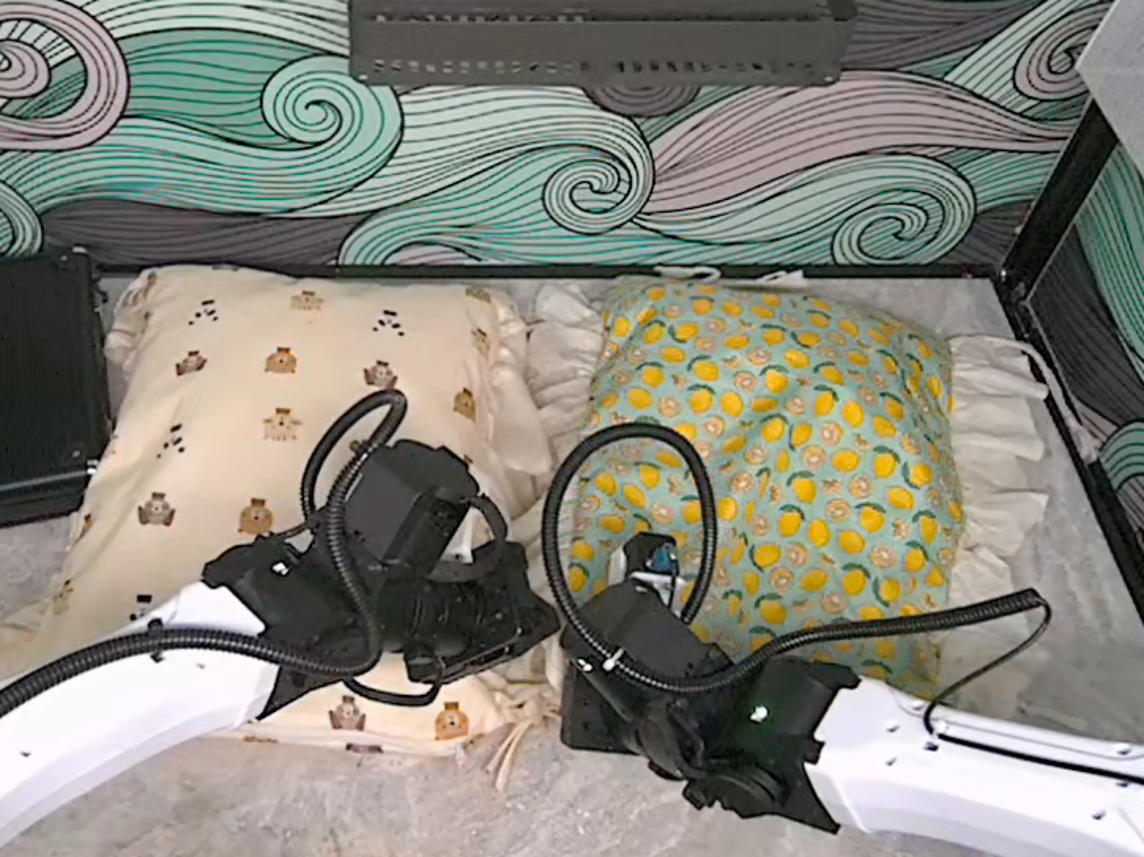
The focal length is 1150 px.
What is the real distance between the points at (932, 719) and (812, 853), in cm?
35.3
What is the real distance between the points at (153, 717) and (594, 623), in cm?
25.2
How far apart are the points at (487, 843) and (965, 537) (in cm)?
48.2
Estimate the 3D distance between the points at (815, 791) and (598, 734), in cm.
19.8
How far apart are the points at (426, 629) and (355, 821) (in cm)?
26.5
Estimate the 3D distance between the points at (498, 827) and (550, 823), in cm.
4.0
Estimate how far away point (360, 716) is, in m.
0.869
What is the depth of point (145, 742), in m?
0.524
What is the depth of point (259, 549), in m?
0.622
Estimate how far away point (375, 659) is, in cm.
59.2
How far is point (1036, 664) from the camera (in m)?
0.900
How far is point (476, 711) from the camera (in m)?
0.875
